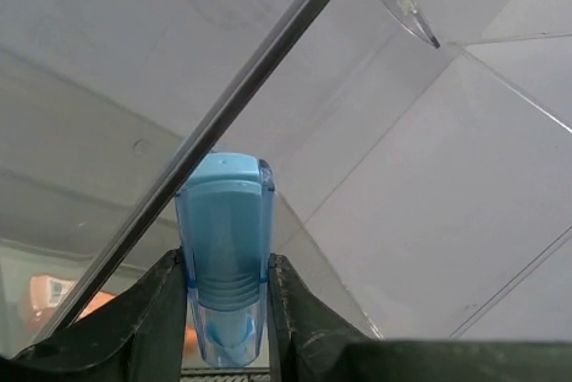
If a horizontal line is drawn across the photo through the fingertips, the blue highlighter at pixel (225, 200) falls above it.
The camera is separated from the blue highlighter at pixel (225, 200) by 5.0 inches.
